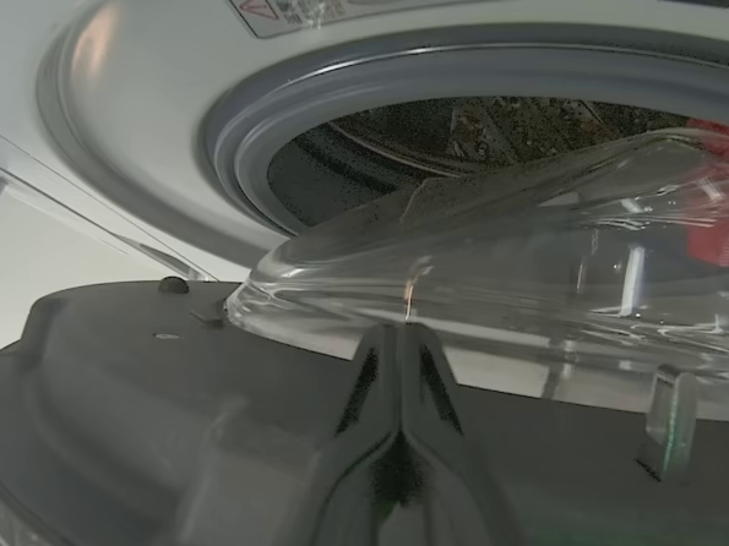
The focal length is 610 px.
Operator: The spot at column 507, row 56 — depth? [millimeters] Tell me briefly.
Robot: Roughly 153mm.
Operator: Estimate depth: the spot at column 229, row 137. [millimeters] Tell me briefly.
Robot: Close to 229mm.
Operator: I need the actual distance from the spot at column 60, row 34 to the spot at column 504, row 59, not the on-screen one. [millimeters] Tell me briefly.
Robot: Somewhere around 112mm.
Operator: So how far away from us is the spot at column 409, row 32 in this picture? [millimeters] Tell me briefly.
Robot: It's about 155mm away.
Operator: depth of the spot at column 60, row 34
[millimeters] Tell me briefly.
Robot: That's 154mm.
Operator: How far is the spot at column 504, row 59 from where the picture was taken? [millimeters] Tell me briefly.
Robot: I'd estimate 153mm.
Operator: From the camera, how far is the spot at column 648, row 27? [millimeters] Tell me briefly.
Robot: Roughly 137mm.
